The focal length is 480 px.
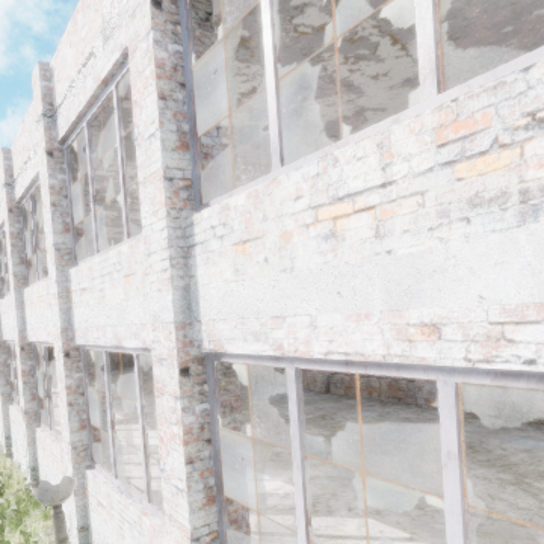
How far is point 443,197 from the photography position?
257 cm

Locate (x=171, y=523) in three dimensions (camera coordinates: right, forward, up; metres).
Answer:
(-1.05, 4.69, -2.63)

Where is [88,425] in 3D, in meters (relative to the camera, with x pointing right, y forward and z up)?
(-3.27, 8.03, -2.73)

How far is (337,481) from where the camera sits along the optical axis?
28.5ft

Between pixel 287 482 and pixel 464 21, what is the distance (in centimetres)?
761

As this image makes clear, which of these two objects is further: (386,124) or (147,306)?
(147,306)

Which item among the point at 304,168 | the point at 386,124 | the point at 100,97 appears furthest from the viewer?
the point at 100,97

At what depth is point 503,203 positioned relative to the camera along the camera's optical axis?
2.33 metres

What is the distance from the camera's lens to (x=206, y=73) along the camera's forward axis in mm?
5082

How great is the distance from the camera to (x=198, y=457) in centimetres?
452

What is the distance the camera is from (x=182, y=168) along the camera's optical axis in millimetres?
4781

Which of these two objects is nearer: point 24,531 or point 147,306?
point 147,306

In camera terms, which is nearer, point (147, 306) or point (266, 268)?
point (266, 268)

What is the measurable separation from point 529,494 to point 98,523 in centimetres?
701

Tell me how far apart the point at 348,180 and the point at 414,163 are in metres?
0.47

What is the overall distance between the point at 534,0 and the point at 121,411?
15303mm

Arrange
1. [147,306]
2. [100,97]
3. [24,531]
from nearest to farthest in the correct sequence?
[147,306], [100,97], [24,531]

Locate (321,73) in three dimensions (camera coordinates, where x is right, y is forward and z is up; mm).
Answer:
(677, 7711, 2898)

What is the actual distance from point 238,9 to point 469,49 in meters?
3.54

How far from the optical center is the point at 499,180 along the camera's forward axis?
235 cm

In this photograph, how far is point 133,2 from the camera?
5.08 metres

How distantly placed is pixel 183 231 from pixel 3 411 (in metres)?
14.0

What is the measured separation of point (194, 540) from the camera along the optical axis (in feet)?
14.4
